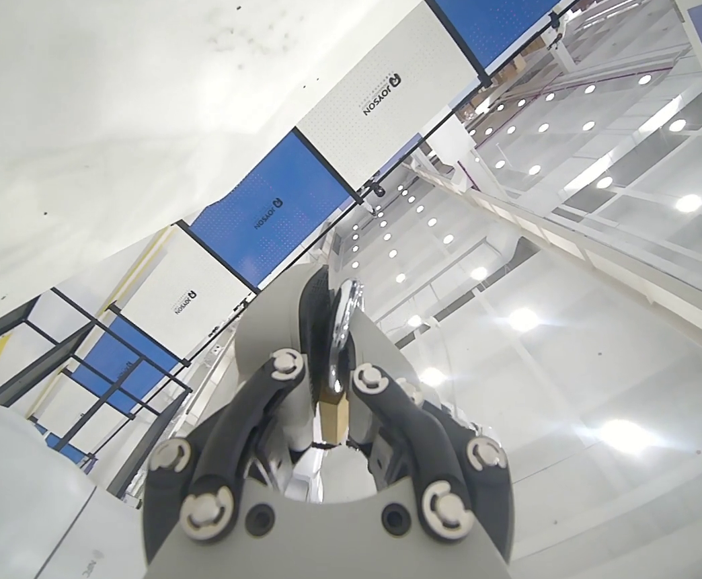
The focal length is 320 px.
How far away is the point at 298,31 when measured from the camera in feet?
0.725

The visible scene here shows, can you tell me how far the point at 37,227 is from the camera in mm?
169

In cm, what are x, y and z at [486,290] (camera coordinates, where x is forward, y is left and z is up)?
(769.1, -319.6, -1.8)

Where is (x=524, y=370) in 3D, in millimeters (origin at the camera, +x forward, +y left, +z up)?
(6754, -3626, -1704)

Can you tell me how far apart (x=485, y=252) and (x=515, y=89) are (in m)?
4.938

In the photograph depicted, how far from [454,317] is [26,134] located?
8.001 m

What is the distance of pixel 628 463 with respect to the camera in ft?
17.527

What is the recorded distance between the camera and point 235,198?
309.7 centimetres

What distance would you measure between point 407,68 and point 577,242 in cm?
573.5

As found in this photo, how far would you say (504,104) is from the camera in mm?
8829

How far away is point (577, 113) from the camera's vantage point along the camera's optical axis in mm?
7690

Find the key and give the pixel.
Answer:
(347, 321)

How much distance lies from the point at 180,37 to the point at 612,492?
773.5 centimetres

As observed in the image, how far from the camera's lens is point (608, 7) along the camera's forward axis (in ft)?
23.903

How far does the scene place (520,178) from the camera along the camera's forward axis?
7.598 metres

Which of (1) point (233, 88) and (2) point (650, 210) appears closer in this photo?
(1) point (233, 88)

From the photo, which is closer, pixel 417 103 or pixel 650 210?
pixel 417 103

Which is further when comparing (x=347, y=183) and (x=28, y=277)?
(x=347, y=183)
